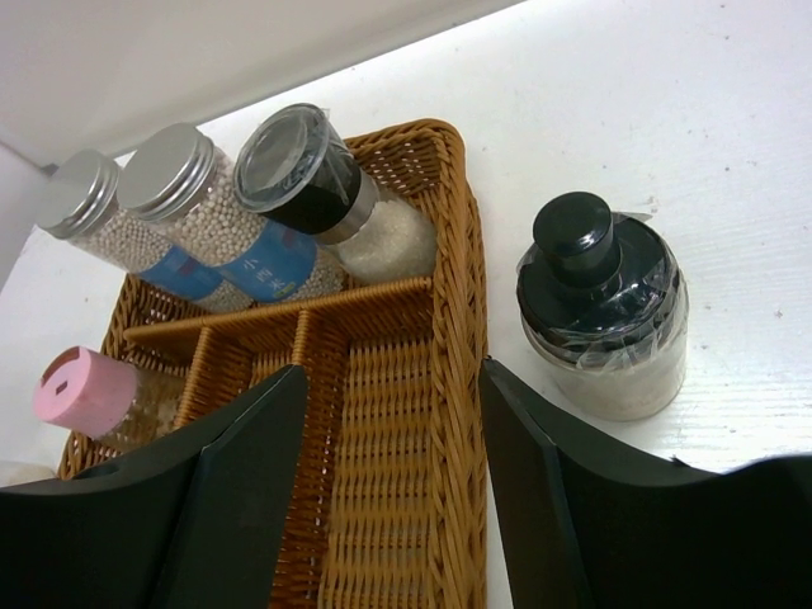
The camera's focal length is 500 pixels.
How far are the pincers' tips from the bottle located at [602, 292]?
8.0 centimetres
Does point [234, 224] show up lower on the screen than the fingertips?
no
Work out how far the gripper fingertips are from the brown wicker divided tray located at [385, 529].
16.8 centimetres
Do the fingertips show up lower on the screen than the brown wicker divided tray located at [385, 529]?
no
